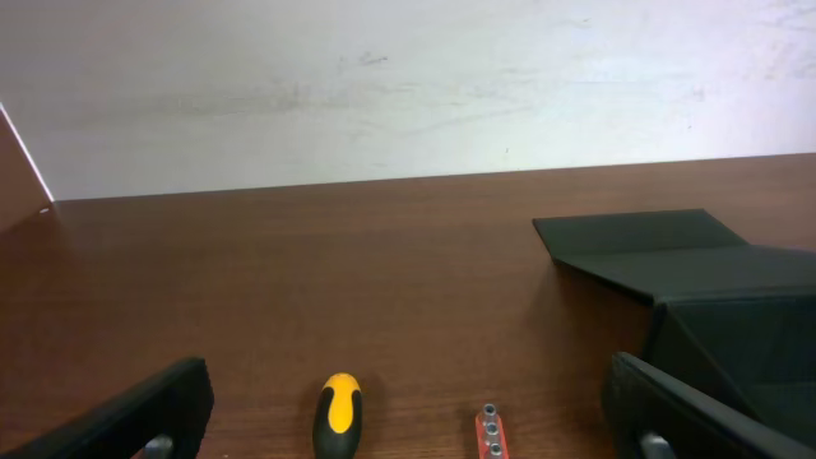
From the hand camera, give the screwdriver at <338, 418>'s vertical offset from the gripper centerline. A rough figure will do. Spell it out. fourteen centimetres down
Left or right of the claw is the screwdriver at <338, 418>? left
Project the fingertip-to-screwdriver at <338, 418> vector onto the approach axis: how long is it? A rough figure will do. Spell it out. ten centimetres
